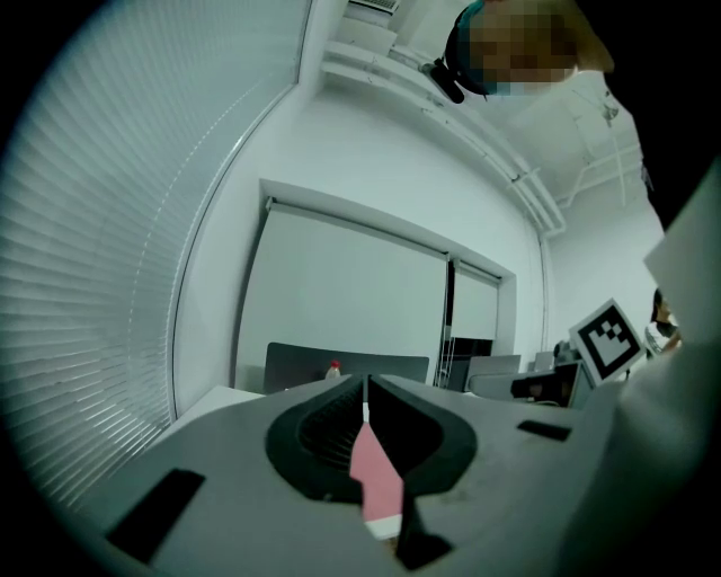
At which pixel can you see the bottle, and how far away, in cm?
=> (332, 369), 62.2 centimeters
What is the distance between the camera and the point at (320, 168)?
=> Approx. 81.9 centimeters.
